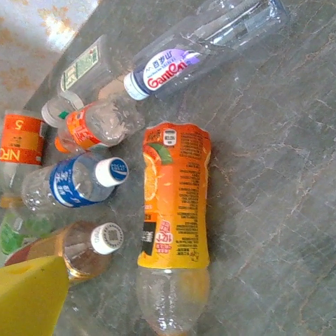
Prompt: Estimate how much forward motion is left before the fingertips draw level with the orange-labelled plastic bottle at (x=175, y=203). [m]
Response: It's 0.122 meters.

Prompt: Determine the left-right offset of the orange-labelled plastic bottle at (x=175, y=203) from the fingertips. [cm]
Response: That's 2.3 centimeters to the left.

